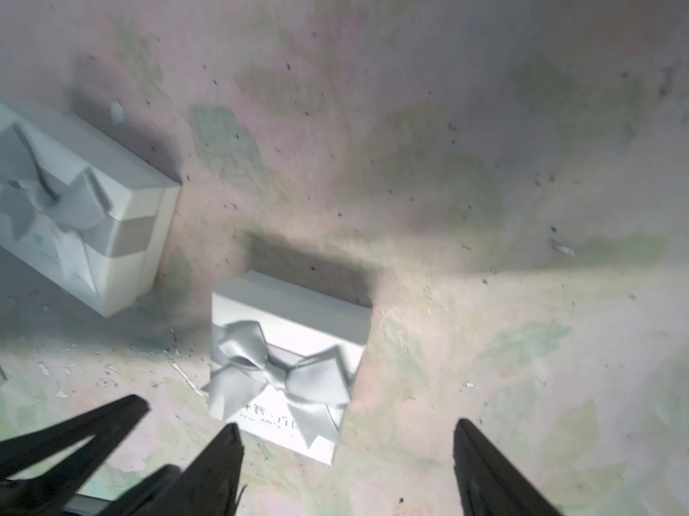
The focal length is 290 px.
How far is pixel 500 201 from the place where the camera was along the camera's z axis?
12.8 cm

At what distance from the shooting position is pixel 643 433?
14.1cm

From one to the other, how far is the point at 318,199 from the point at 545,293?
11.3 centimetres

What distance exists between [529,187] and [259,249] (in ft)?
0.43

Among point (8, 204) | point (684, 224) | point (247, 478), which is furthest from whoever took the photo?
point (247, 478)

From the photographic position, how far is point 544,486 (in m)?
0.16

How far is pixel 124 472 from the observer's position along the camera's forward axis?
25.7 centimetres

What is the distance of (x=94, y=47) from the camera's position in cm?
15.0

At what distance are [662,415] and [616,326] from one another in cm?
5.0

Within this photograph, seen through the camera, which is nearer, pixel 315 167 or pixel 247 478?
pixel 315 167

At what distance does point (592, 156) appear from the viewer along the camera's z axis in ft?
0.38

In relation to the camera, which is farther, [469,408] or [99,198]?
[469,408]

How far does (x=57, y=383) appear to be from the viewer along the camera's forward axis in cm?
24.1

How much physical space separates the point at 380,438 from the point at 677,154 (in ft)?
0.61

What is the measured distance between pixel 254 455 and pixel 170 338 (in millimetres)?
100

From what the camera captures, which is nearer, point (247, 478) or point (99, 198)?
point (99, 198)

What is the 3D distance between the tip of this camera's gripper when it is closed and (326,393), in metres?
0.03

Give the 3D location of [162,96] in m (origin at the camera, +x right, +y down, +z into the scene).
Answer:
(-0.092, -0.076, 0.149)

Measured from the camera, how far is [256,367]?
0.420 ft

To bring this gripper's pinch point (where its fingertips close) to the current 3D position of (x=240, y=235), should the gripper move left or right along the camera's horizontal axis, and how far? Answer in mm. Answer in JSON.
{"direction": "left", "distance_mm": 57}

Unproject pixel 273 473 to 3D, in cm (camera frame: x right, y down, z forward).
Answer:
(-5.3, 15.0, 21.0)

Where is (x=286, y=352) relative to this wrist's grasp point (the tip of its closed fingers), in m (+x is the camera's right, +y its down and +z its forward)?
(-0.025, -0.014, 0.034)

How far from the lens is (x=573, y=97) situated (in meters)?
0.11

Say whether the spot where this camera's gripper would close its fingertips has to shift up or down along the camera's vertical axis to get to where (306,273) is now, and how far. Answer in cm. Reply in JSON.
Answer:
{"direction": "up", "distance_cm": 4.5}

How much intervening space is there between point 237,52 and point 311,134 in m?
0.05

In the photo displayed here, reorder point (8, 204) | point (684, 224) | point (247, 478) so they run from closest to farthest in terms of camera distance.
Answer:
1. point (684, 224)
2. point (8, 204)
3. point (247, 478)

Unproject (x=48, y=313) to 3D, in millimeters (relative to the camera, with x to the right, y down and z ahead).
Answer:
(-225, 39, 217)
